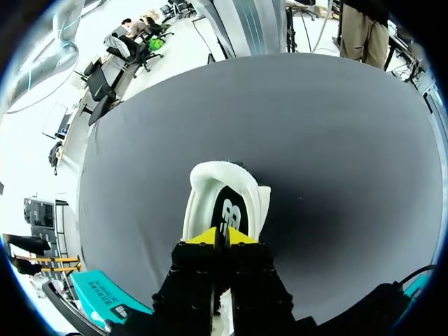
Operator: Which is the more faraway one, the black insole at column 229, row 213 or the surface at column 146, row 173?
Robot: the surface at column 146, row 173
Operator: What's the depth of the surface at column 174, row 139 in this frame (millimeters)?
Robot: 291 millimeters
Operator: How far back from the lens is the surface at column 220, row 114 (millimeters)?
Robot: 269 millimeters
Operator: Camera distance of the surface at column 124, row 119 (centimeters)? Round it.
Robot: 39 centimeters
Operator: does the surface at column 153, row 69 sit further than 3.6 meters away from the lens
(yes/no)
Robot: no
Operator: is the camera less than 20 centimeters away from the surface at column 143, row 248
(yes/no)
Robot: no
